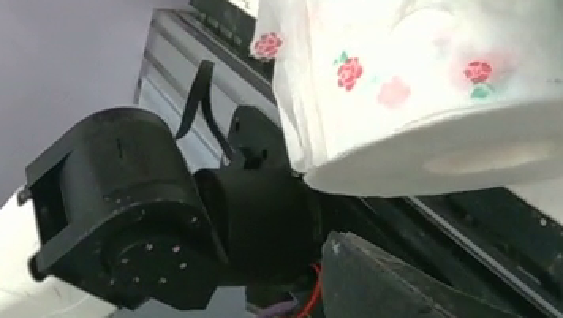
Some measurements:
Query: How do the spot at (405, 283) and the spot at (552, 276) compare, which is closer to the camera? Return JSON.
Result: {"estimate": "spot at (405, 283)"}
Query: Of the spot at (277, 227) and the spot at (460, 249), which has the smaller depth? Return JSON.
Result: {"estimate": "spot at (460, 249)"}
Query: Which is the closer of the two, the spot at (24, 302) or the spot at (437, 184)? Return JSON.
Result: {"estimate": "spot at (437, 184)"}
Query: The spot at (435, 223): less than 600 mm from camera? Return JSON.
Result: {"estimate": true}
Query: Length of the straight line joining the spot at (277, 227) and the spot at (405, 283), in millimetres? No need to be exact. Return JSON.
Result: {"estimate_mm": 244}
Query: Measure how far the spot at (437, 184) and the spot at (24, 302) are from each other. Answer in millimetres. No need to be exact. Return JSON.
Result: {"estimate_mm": 194}
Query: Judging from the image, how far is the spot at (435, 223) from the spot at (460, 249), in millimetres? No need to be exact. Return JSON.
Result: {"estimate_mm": 18}
